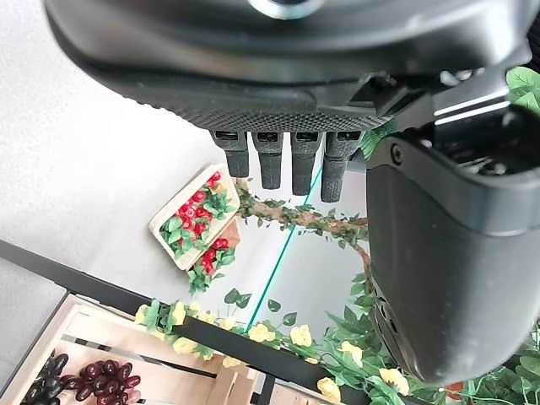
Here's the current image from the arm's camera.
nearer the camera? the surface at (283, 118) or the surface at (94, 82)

The surface at (283, 118)

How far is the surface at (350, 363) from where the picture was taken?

Around 0.332 meters

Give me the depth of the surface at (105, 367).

Around 0.422 meters

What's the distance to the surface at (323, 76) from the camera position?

Around 0.053 meters

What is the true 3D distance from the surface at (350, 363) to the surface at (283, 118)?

Around 0.350 meters

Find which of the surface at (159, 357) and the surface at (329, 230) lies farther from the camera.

The surface at (329, 230)

